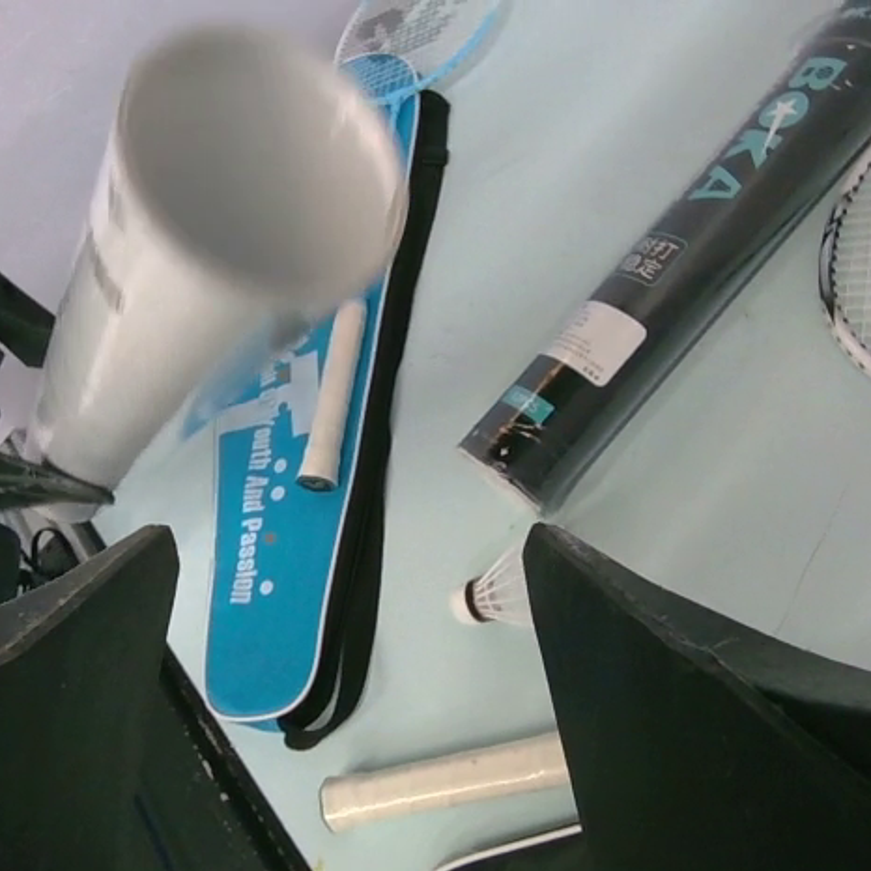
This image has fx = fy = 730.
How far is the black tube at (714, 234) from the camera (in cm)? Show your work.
Physical size ≈ 6.2 cm
Edge pixels: (677, 202), (755, 269)
Apparent size = √((755 − 677)² + (269 − 202)²) = 103 px
Distance = focal length × physical size / apparent size = 730 × 6.2 / 103 = 43.9 cm
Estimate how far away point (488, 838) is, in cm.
38.9
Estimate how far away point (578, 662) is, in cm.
11.4
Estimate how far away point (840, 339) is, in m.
0.402
